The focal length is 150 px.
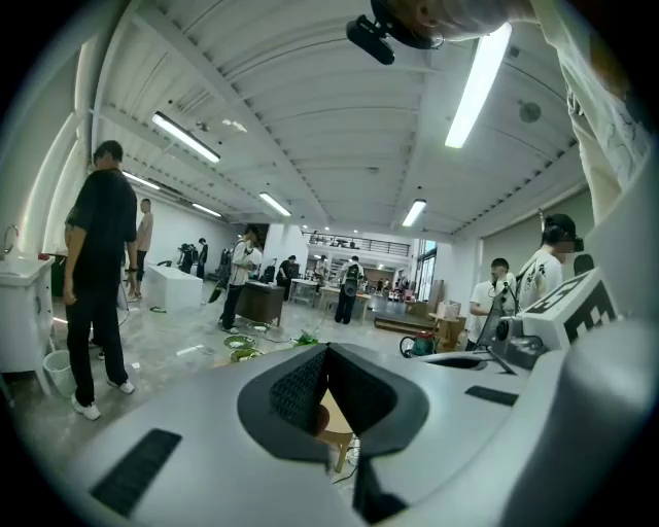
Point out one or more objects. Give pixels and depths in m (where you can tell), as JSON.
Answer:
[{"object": "black-clothed person", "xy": [98, 268]}, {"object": "white ceiling", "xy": [330, 124], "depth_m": 1.455}]

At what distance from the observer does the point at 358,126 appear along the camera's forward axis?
1.418 meters

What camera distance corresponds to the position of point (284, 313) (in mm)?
3581

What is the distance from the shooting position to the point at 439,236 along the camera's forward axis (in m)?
3.873

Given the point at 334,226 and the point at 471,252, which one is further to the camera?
the point at 334,226

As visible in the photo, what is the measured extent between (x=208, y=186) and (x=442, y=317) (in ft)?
19.900

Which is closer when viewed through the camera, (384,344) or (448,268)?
(384,344)

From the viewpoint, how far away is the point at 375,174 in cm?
224.8

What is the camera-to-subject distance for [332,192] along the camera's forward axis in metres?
3.130

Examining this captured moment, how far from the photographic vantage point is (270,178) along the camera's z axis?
2830mm

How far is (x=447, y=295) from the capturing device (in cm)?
371.3

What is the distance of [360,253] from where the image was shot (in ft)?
17.044

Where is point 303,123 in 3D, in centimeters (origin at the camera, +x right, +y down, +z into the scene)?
(-28.3, -172.2, 147.1)

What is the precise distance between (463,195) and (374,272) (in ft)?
11.952

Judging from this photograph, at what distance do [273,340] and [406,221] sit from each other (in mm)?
3361

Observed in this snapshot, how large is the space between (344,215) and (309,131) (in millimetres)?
2725

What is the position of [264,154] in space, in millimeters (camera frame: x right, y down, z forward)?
(-1017, -1809, 2116)

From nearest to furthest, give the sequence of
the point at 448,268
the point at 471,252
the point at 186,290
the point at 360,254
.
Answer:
the point at 186,290, the point at 471,252, the point at 448,268, the point at 360,254
